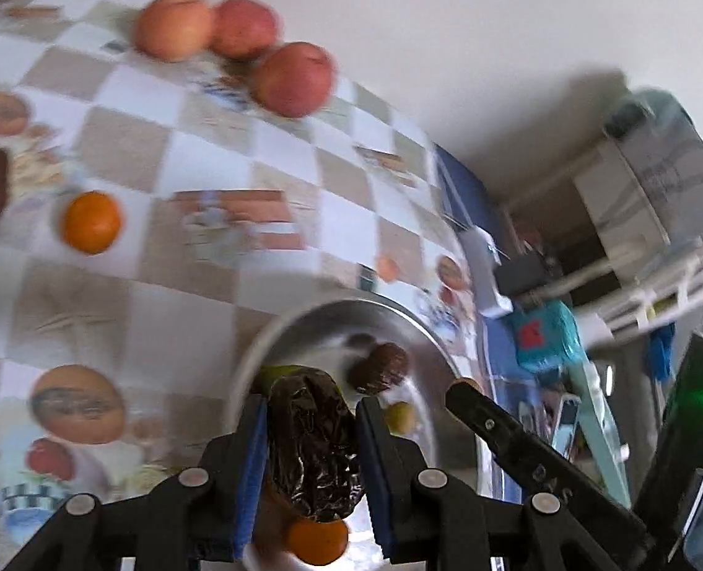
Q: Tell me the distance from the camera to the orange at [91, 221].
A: 160 mm
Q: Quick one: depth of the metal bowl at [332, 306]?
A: 249 mm
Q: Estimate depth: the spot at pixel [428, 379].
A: 314 mm
